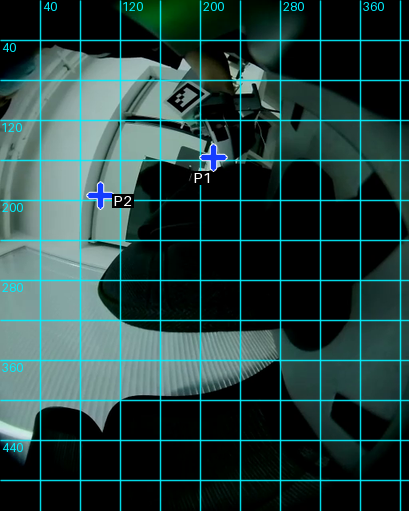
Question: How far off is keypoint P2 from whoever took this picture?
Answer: Approximately 95.9 cm

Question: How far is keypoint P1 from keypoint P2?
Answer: Approximately 117.8 cm

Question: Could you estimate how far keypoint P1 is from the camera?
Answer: Approximately 73.9 cm

